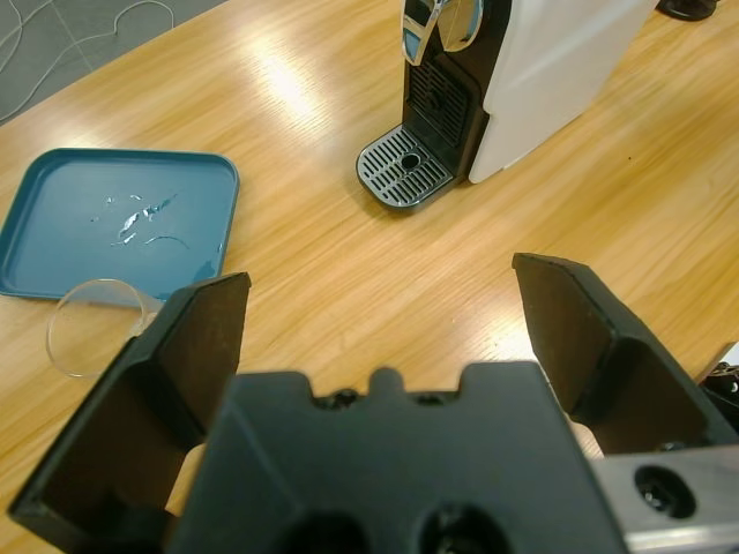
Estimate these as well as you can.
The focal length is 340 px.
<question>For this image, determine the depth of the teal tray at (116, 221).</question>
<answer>Approx. 354 mm.</answer>
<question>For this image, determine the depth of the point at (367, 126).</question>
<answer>Approx. 388 mm.</answer>
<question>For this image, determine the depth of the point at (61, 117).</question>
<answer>Approx. 395 mm.</answer>
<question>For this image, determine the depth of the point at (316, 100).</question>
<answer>Approx. 399 mm.</answer>
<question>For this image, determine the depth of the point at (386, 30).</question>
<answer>Approx. 431 mm.</answer>
